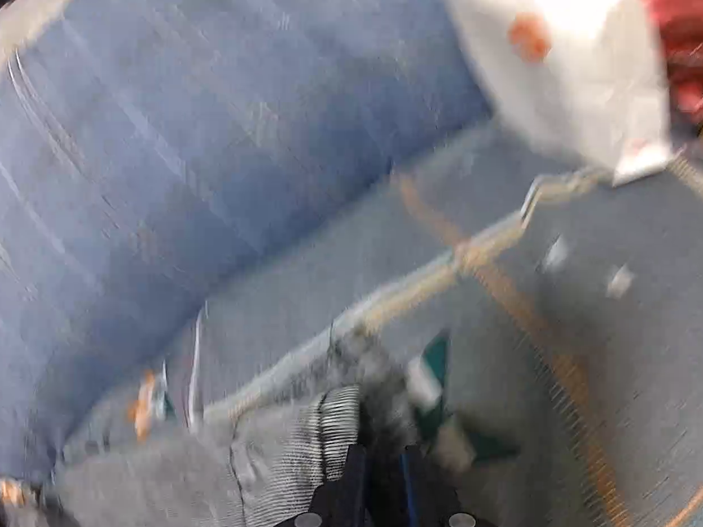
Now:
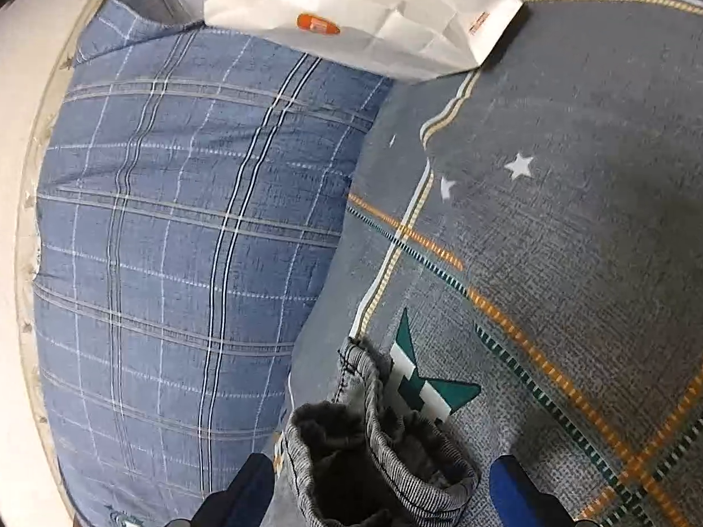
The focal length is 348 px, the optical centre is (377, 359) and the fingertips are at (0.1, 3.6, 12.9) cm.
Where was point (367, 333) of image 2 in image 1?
[374, 328]
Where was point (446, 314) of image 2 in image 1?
[502, 364]
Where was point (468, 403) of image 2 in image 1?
[501, 460]
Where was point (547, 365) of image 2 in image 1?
[604, 469]
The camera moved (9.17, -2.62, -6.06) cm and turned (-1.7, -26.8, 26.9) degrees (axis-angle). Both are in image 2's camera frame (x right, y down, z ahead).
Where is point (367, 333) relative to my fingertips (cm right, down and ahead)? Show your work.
Match in image 1: (374, 328)
Lens distortion: small
Corrected for the turn = (374, 328) rotated by (1.7, 26.8, -26.9) degrees = (524, 279)
Shift in x = 524 - 367 = 157 px
Pixels from centre = 524 - 377 = 147 px
Depth = (focal length * move right - pixels from centre * move ahead) / shift = (348 * 9.17 - 147 * (-6.06)) / 157 = (3191.16 - (-890.82)) / 157 = 4081.98 / 157 = 26.0 cm
Right of the camera = (x - centre x) * depth / focal length = (367 - 377) * 26.0 / 348 = -0.7 cm
Down from the camera = (y - centre y) * depth / focal length = (333 - 359) * 26.0 / 348 = -1.9 cm
From the fingertips = (right, down, depth) - fingertips = (-0.7, -1.9, 26.0) - (0.1, 3.6, 12.9) = (-0.8, -5.5, 13.1) cm
If I closed now, would that point be between the fingertips? no
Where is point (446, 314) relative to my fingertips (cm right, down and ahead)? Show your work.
Match in image 1: (502, 364)
Lens distortion: small
Corrected for the turn = (502, 364) rotated by (1.7, 26.8, -26.9) degrees = (717, 229)
Shift in x = 717 - 446 = 271 px
Pixels from centre = 717 - 377 = 340 px
Depth = (focal length * move right - pixels from centre * move ahead) / shift = (348 * 9.17 - 340 * (-6.06)) / 271 = (3191.16 - (-2060.4)) / 271 = 5251.56 / 271 = 19.4 cm
Right of the camera = (x - centre x) * depth / focal length = (446 - 377) * 19.4 / 348 = 3.8 cm
Down from the camera = (y - centre y) * depth / focal length = (314 - 359) * 19.4 / 348 = -2.5 cm
From the fingertips = (right, down, depth) - fingertips = (3.8, -2.5, 19.4) - (0.1, 3.6, 12.9) = (3.7, -6.1, 6.5) cm
If I closed now, would that point be between the fingertips? no
